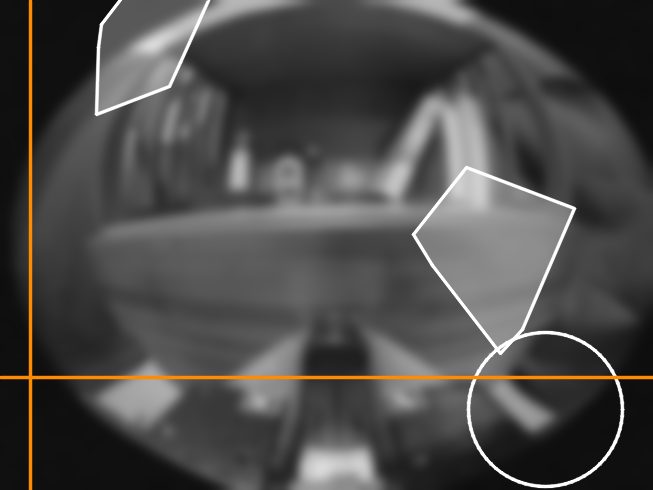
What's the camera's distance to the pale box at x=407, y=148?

Approx. 284 millimeters.

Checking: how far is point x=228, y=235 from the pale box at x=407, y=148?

Approx. 287 millimeters.

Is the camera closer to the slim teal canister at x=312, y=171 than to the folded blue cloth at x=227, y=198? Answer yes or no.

No.

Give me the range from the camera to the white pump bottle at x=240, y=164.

Approx. 414 millimeters.

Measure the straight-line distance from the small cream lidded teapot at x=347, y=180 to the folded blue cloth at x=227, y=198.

Approx. 219 millimeters.

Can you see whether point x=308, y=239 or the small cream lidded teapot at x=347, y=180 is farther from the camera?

The small cream lidded teapot at x=347, y=180.

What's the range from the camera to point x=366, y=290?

Approx. 139 millimeters.

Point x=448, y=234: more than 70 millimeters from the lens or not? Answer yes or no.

Yes.

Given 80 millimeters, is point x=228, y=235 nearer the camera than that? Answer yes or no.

No.

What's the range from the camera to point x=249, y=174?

Approx. 434 millimeters.

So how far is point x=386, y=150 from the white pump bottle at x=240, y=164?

Approx. 327 millimeters.

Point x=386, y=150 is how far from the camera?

Approx. 445 millimeters.

